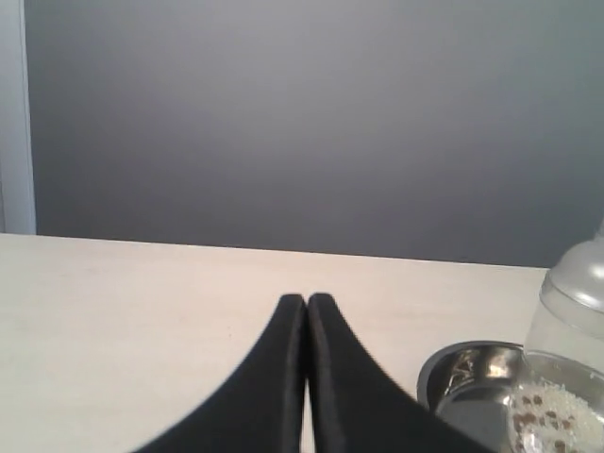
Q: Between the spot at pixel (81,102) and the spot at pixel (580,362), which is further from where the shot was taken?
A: the spot at pixel (81,102)
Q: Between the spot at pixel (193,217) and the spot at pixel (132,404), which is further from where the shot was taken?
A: the spot at pixel (193,217)
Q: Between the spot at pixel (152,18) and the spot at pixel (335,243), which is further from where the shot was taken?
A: the spot at pixel (335,243)
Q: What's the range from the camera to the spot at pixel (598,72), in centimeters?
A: 103.9 centimeters
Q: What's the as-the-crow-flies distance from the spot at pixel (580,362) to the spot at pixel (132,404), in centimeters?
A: 35.4 centimeters
